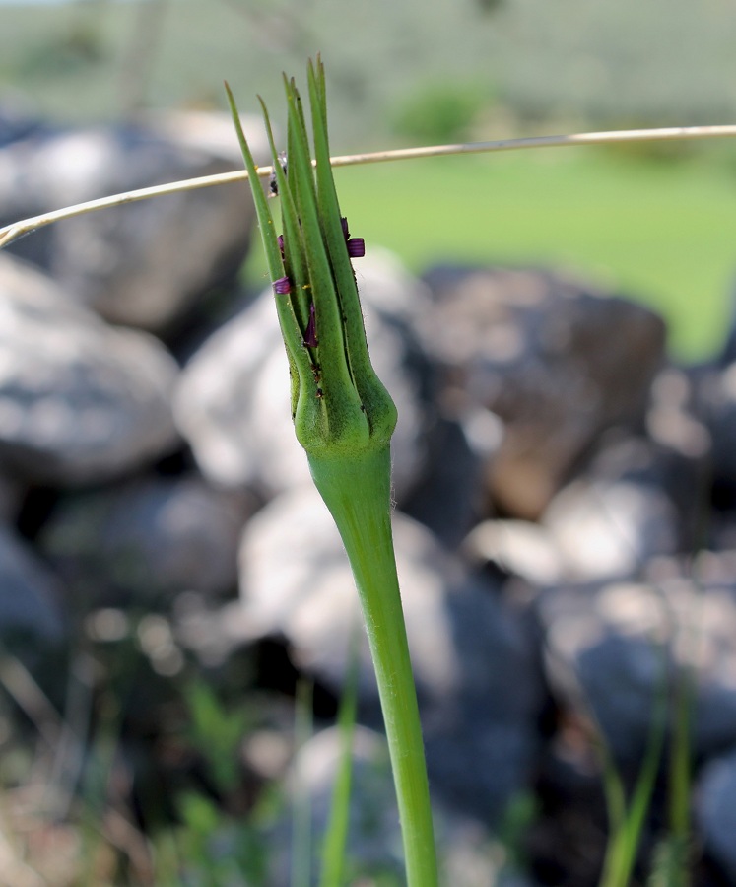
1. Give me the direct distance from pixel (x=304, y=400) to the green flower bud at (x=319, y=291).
14 millimetres.
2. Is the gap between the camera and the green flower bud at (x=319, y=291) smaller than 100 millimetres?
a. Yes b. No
b
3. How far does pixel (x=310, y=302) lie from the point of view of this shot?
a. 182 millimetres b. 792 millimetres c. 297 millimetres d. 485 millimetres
a
